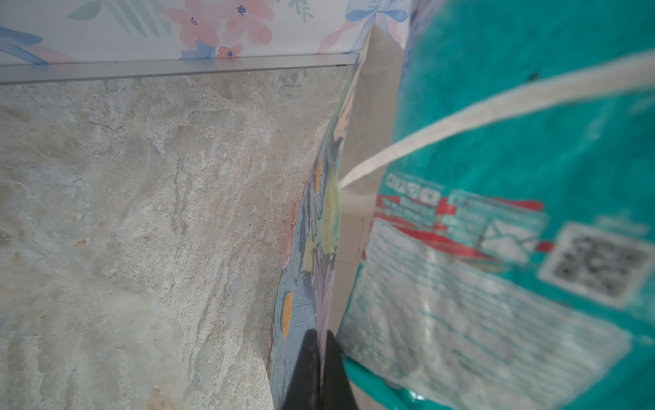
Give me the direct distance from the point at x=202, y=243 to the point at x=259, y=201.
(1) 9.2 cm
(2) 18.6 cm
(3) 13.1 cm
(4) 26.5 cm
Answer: 1
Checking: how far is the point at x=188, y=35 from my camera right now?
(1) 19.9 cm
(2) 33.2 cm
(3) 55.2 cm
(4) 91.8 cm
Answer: 2
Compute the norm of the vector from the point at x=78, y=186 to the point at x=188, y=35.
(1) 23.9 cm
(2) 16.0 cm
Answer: 1
